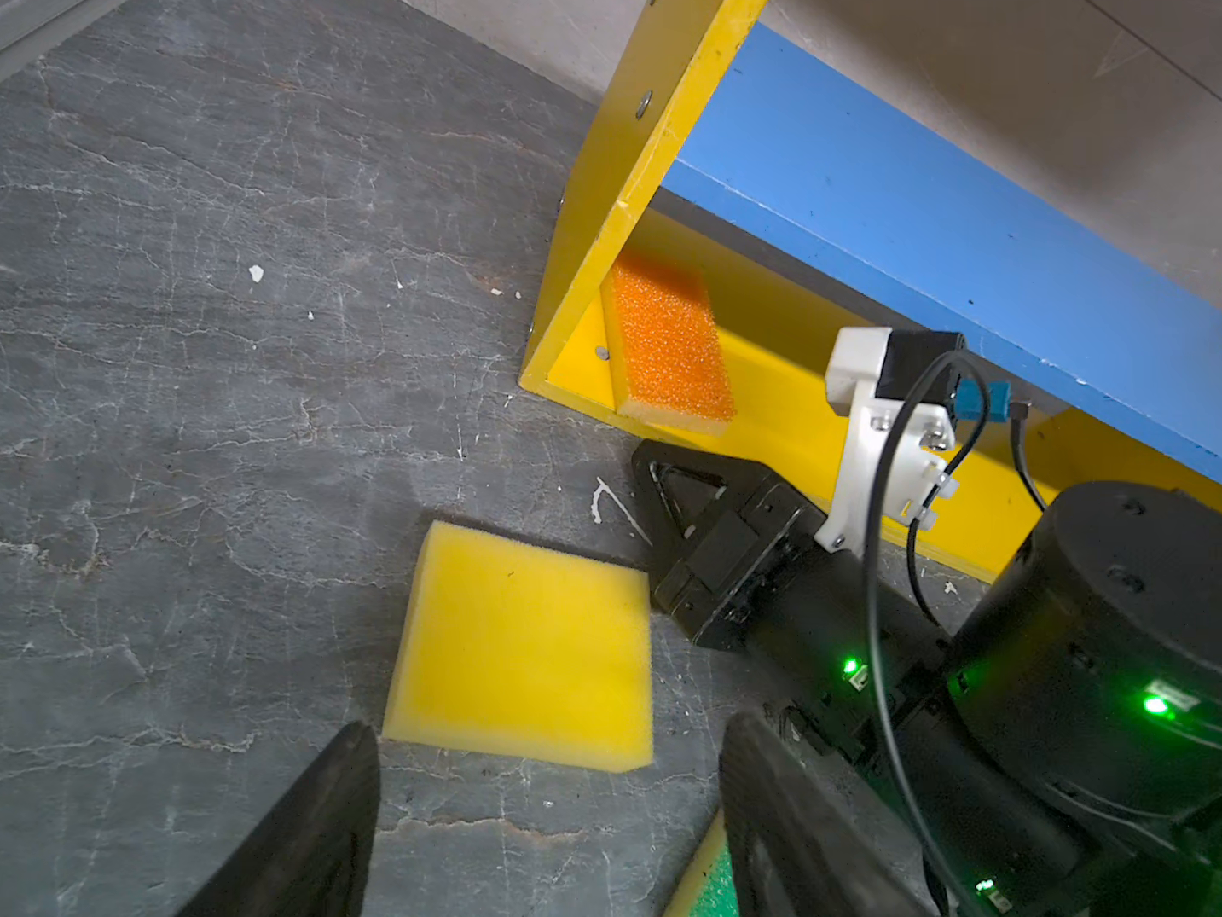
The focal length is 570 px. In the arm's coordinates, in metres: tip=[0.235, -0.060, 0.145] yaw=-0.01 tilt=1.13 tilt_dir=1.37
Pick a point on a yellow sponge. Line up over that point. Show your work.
Yellow sponge: pixel (524, 645)
Where the gripper would land: (399, 828)
Gap right in the picture: about 0.033 m
Gap up in the picture: about 0.053 m
Picture right, in the arm's axes = (cos(yaw), sin(yaw)) = (cos(-0.01), sin(-0.01)) = (1.000, -0.010)
Picture up, in the arm's axes = (-sin(yaw), cos(yaw)) = (0.010, 1.000)
Move = gap right * picture right + gap up * picture up = 0.033 * (1.000, -0.010) + 0.053 * (0.010, 1.000) = (0.034, 0.053) m
Target = tip + move = (0.235, -0.060) + (0.034, 0.053) = (0.269, -0.007) m
Length of the move = sqrt(0.034^2 + 0.053^2) = 0.063 m
Lined up to begin with (within 0.02 m)? 0.063 >= 0.02, so no
